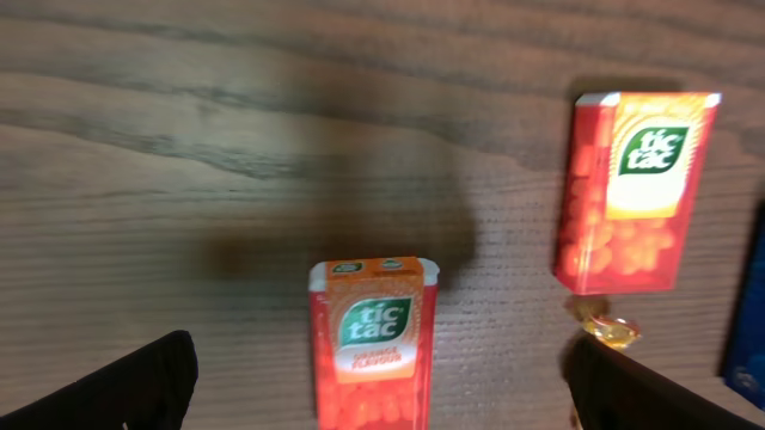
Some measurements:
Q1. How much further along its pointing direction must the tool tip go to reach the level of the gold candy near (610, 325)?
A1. Still 42 millimetres.

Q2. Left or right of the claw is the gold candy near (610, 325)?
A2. Right, judging by the image.

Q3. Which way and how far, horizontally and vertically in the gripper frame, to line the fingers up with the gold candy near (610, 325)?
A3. Move 83 millimetres right and 23 millimetres down.

